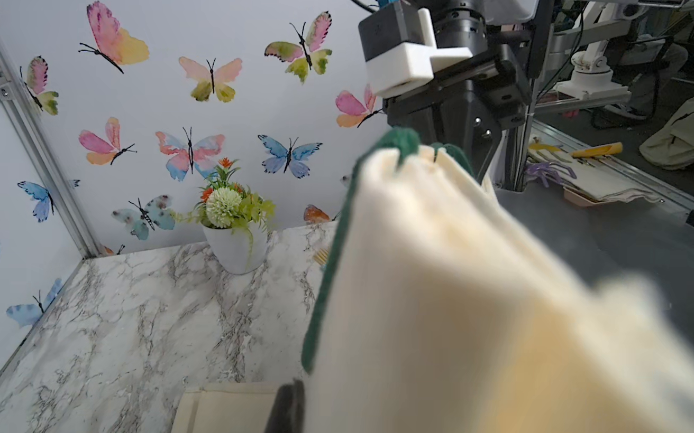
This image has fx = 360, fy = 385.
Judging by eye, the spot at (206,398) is 45.9 centimeters from the camera.
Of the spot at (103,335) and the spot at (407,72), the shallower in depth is the spot at (407,72).
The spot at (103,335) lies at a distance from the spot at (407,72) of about 65.3 centimeters.
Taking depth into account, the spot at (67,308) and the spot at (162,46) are 50.7 centimeters apart.
